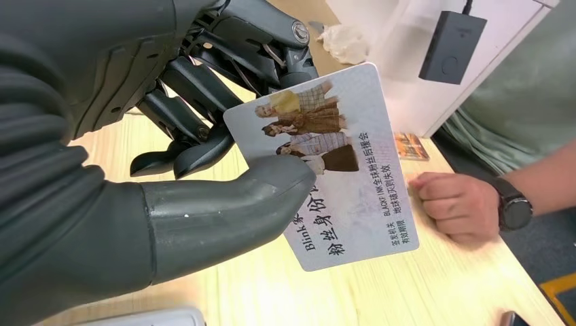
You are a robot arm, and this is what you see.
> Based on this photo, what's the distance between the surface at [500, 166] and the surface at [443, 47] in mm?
428 mm
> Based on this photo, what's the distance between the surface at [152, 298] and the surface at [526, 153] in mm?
715 mm
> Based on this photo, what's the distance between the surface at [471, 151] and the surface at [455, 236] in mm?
339 mm
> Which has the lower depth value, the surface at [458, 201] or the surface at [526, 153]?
the surface at [458, 201]
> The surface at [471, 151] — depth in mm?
634 mm
